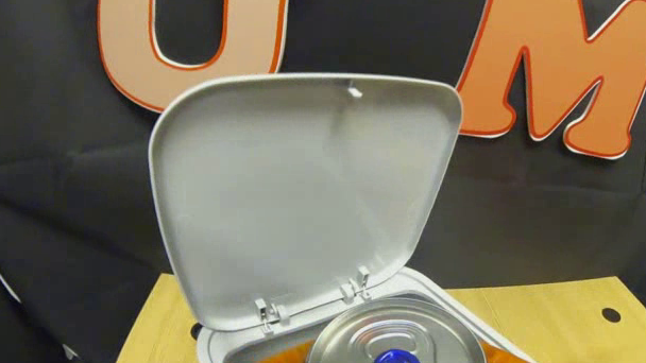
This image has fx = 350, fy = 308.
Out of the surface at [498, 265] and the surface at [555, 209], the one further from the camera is the surface at [498, 265].
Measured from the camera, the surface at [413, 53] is 0.337 meters away.
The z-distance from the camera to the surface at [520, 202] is 0.462 meters.
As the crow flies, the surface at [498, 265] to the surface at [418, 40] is 0.483 meters.
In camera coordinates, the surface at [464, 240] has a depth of 0.514 meters.
